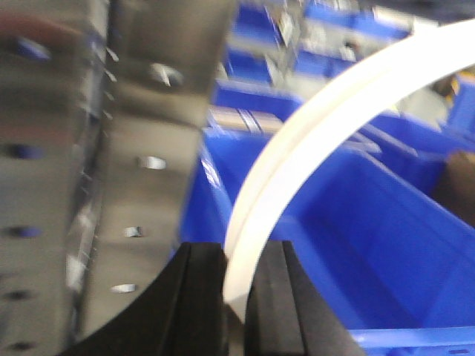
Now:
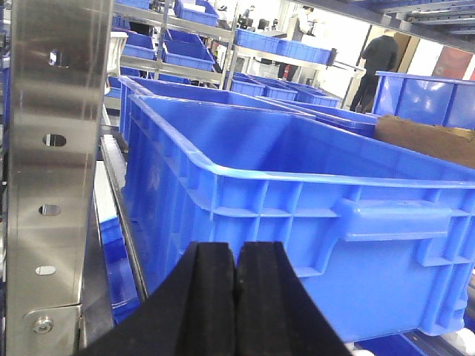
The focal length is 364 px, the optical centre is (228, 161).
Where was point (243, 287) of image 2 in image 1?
on the gripper
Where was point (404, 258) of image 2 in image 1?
out of view
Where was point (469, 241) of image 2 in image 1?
out of view
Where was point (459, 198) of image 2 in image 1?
out of view
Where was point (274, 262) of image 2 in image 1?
on the gripper
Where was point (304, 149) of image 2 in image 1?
[365, 192]
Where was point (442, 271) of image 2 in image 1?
out of view
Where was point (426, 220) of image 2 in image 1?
out of view
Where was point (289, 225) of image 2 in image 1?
out of view
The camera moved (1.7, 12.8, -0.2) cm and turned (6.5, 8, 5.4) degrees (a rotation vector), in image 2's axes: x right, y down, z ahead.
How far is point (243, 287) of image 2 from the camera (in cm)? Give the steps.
In image 1: it moves with the camera, so can't triangulate
Depth ≈ 9.0 cm
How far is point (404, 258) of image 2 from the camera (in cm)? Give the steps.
In image 1: out of view, so can't triangulate
Depth ≈ 33.1 cm
